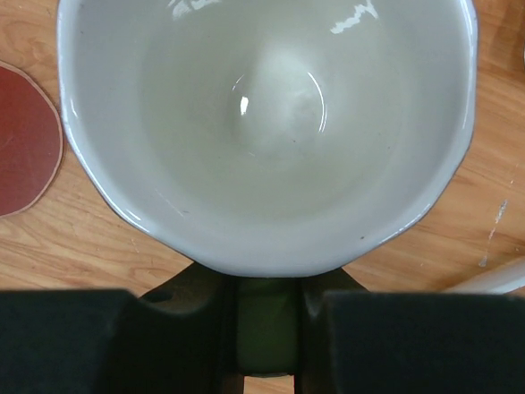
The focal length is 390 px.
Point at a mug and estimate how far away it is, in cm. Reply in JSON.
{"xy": [272, 108], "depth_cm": 11.1}
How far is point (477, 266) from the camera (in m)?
0.230
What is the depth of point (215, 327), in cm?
6.4
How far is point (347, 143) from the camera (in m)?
0.098
